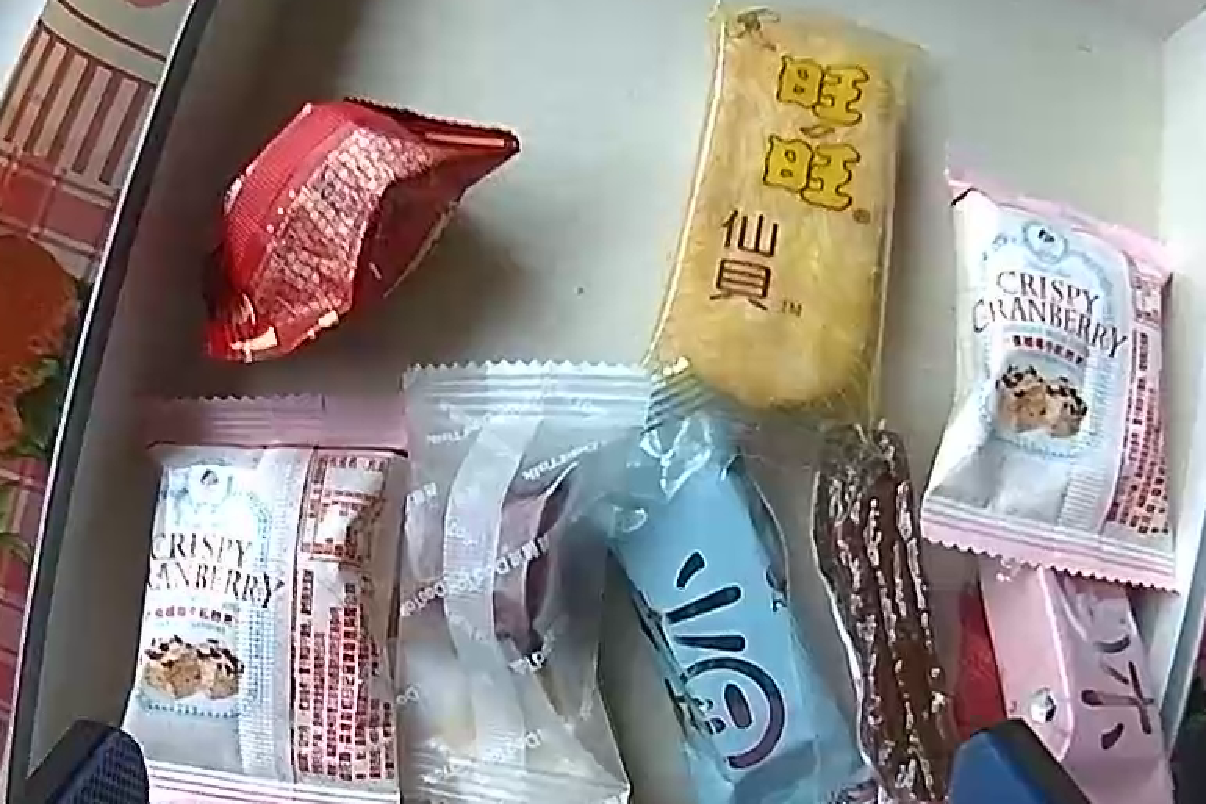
Q: Measuring horizontal pixel position from the image's left edge, is the red packet @ (x=337, y=224) nearer to that edge than the yellow rice cracker @ (x=789, y=211)?
A: Yes
Q: In 'from the camera, the red packet @ (x=337, y=224) is on the ___ of the yellow rice cracker @ (x=789, y=211)', which option is correct, left or right?
A: Left
